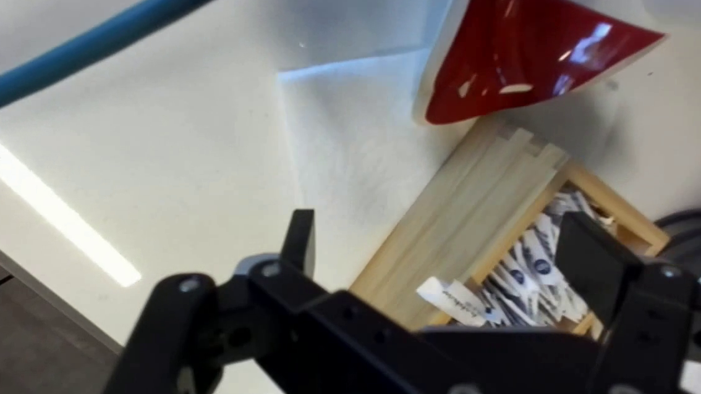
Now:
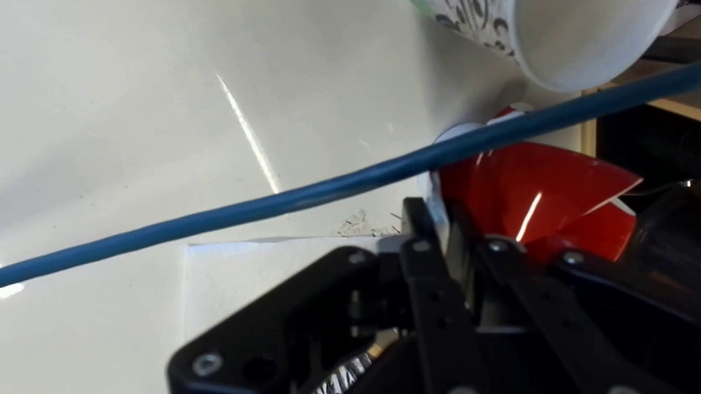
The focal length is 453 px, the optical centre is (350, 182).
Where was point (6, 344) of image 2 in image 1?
[120, 198]
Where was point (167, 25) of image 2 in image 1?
out of view
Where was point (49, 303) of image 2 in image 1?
[166, 138]
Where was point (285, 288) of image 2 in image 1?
on the gripper
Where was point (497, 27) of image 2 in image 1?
out of view
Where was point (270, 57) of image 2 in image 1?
out of view
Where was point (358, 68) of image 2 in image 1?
out of view
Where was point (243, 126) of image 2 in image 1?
out of view
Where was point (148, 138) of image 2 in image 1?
out of view
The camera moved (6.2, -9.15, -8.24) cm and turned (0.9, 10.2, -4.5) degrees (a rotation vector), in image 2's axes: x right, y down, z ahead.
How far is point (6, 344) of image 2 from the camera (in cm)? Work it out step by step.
Match in image 1: (120, 198)
Lens distortion: small
Corrected for the turn = (120, 198) rotated by (-0.9, -10.2, 4.5) degrees = (6, 184)
Parallax in y = 184 - 344 = -160 px
Pixels from centre = 184 - 182 = 2 px
Depth = (focal length * move down - pixels from centre * move ahead) / parallax = (453 * (-9.15) - 2 * (-8.24)) / (-160) = (-4144.95 - (-16.48)) / (-160) = -4128.47 / (-160) = 25.8 cm
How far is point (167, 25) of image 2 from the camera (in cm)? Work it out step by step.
Match in image 1: out of view, so can't triangulate
Depth ~ 21.7 cm
